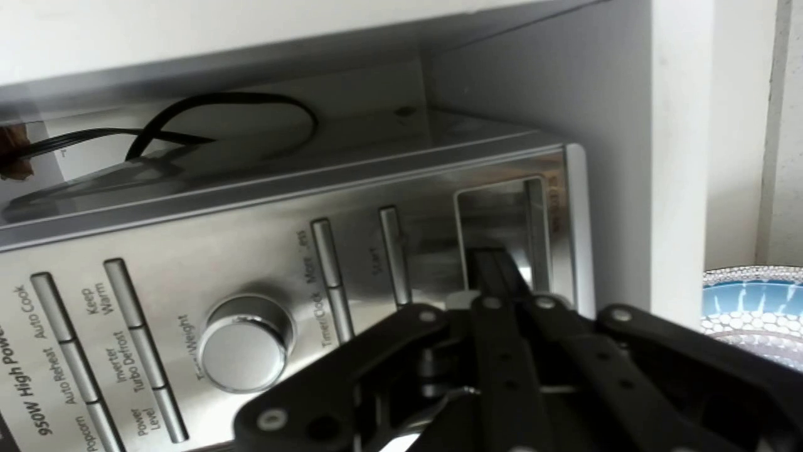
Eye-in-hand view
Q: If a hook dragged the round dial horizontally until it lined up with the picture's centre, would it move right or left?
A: right
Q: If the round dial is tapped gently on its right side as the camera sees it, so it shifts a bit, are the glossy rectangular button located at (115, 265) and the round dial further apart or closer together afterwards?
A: closer together
